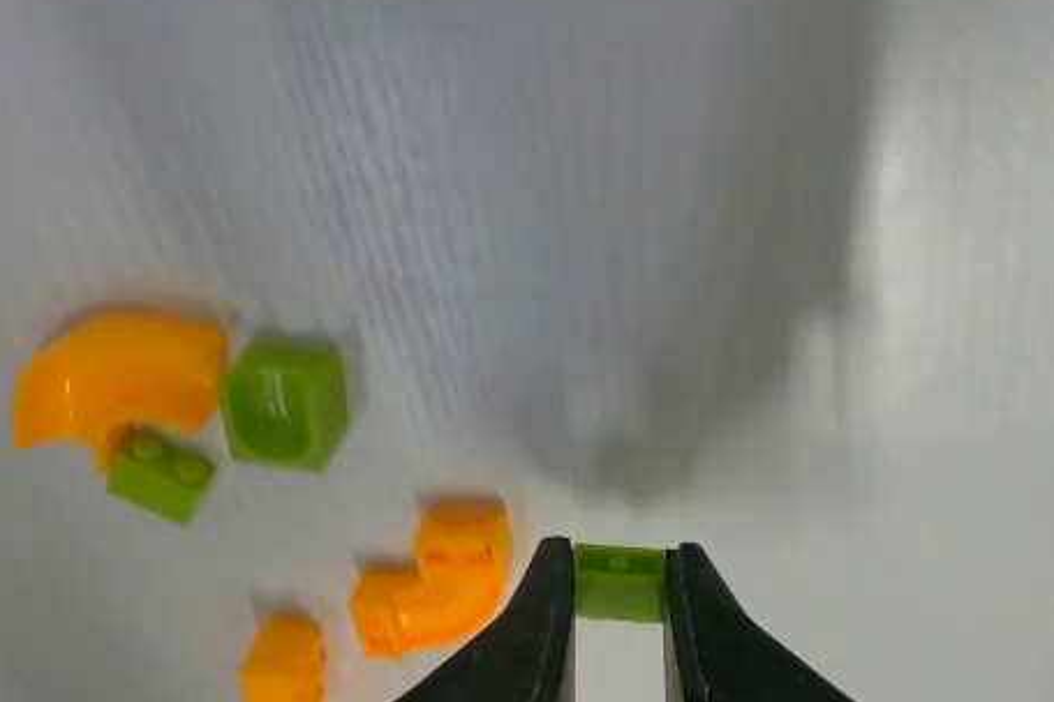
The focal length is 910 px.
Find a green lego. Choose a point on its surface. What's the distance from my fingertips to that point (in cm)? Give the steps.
Where the fingertips would meet: pixel (623, 554), depth ≈ 14.9 cm
Green lego: pixel (283, 393), depth ≈ 14.8 cm
Ahead = object depth - fingertip depth = 14.8 - 14.9 = -0.1 cm
Right of the fingertips ≈ -5.5 cm
Down from the fingertips ≈ -2.6 cm
Total distance = √(ahead² + right² + down²) = √((-0.1)² + (-5.5)² + (-2.6)²) = 6.1 cm
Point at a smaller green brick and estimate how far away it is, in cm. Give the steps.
Position in the image: (158, 474)
Opposite edges: (117, 455), (203, 494)
Size in pixels = √((203 - 117)² + (494 - 455)²) = 94 px
True size ≈ 1.6 cm
Distance from the camera = focal length · true size / size in pixels = 910 · 1.6 / 94 = 15.5 cm
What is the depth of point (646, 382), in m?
0.148
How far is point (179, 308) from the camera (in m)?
0.148
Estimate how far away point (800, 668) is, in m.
0.091
